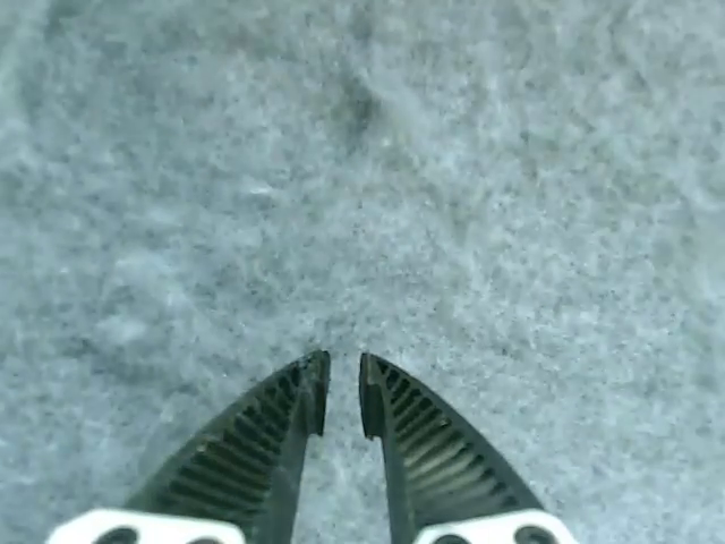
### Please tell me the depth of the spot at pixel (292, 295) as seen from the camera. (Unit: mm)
approx. 133 millimetres

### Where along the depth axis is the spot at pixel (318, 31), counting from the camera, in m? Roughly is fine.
approx. 0.14 metres

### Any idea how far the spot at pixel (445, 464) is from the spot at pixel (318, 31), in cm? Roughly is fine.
approx. 12 centimetres

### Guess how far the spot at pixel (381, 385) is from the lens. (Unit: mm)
approx. 113 millimetres

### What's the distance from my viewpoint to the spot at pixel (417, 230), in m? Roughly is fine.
approx. 0.14 metres

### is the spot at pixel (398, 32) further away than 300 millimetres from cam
no

